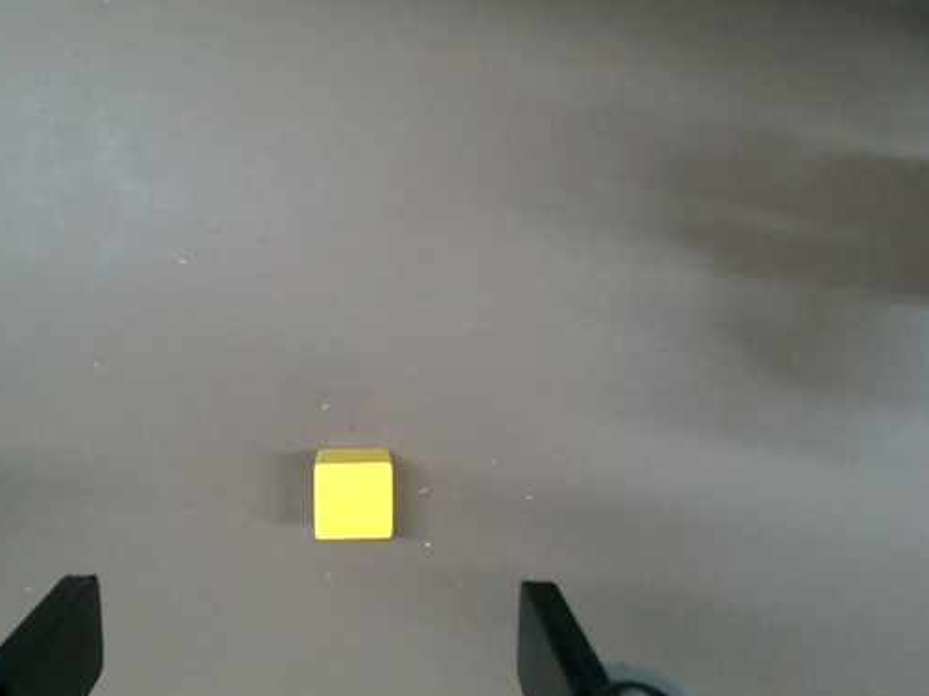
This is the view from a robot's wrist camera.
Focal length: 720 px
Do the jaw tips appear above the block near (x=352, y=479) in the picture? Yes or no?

No

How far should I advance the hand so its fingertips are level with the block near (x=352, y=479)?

28.2 centimeters

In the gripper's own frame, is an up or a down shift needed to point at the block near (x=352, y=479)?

Down

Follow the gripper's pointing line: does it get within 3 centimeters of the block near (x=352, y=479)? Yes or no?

No

